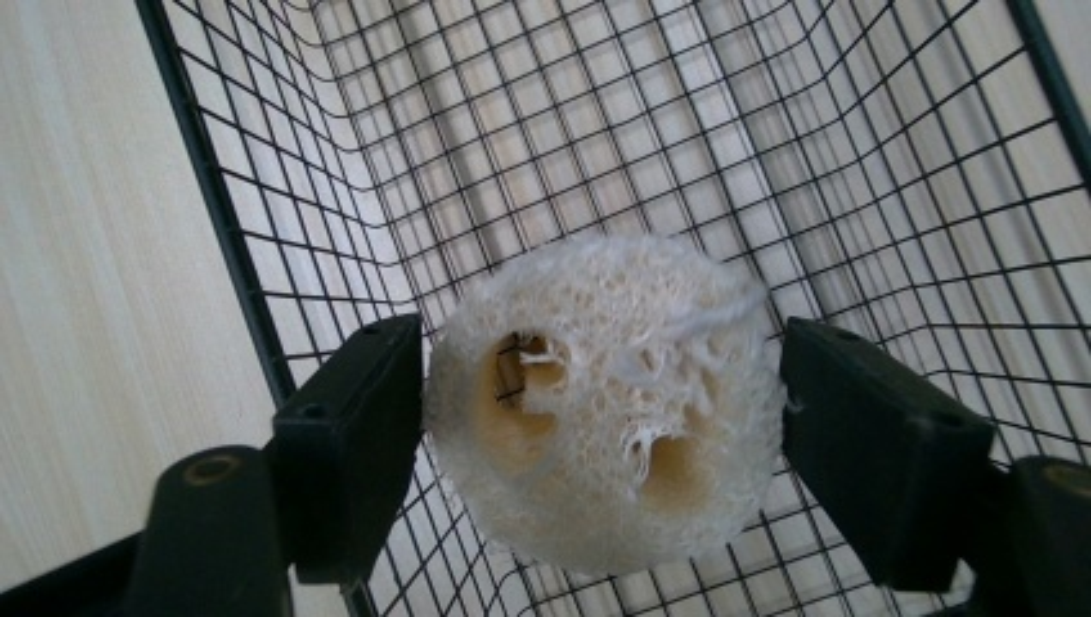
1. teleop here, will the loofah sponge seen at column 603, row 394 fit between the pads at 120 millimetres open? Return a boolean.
True
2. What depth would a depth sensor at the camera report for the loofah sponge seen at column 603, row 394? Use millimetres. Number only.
85
